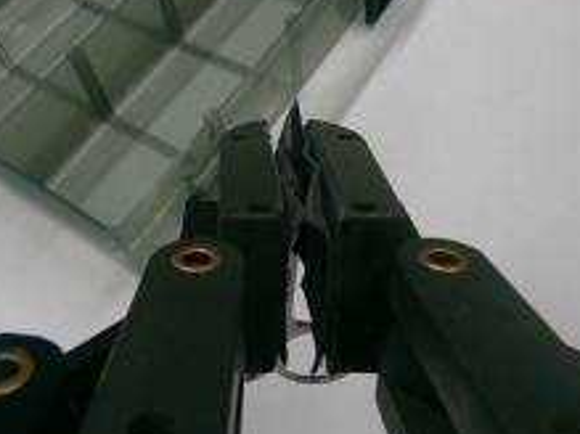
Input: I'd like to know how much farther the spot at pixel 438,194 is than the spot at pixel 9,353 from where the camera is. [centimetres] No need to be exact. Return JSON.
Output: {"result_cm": 15}
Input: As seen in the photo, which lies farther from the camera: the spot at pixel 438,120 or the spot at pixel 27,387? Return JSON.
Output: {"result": "spot at pixel 438,120"}
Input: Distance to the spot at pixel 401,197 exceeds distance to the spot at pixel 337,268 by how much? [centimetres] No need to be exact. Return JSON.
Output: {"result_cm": 12}
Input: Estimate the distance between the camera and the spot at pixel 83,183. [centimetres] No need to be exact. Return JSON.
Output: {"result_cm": 22}
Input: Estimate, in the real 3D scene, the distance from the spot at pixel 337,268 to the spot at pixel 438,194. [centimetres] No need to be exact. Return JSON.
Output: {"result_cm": 13}
